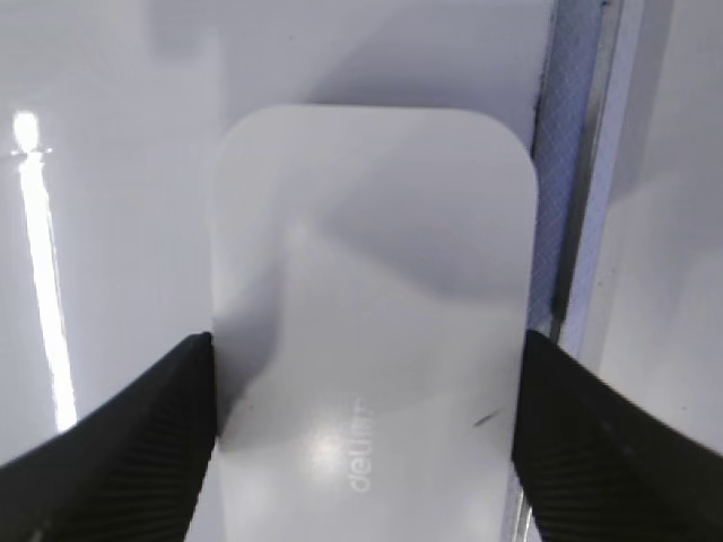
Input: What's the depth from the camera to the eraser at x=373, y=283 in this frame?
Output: about 10.5 cm
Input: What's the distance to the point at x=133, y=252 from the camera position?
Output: about 13.3 cm
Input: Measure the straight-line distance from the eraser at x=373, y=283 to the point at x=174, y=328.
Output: about 6.1 cm
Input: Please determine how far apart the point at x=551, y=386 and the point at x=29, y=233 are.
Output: about 12.1 cm
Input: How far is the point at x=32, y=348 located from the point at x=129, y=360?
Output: about 2.5 cm
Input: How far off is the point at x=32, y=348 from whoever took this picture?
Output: about 14.3 cm
